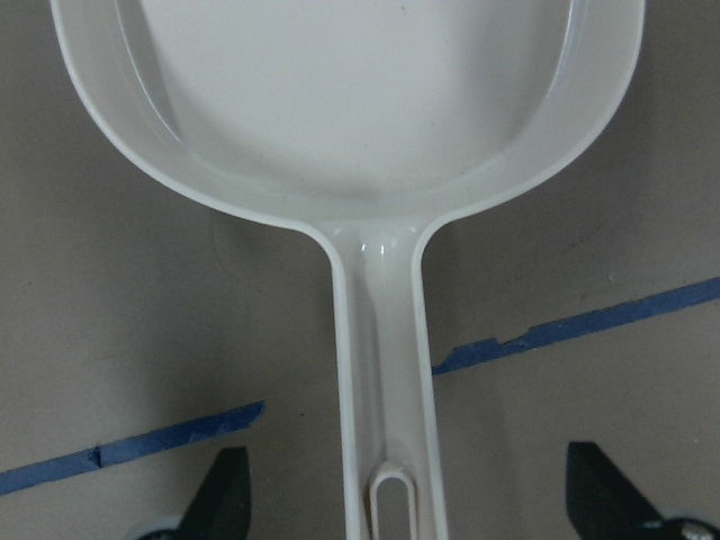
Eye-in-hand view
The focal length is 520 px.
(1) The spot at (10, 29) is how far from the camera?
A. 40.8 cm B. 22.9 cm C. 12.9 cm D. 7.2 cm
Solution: B
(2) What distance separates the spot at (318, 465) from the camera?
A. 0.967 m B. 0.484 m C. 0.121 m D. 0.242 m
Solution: D
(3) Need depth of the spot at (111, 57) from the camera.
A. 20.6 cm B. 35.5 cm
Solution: A
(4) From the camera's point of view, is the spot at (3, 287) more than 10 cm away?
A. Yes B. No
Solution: A
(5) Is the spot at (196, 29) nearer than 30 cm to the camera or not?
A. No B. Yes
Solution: B
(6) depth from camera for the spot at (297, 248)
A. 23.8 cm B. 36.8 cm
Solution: A
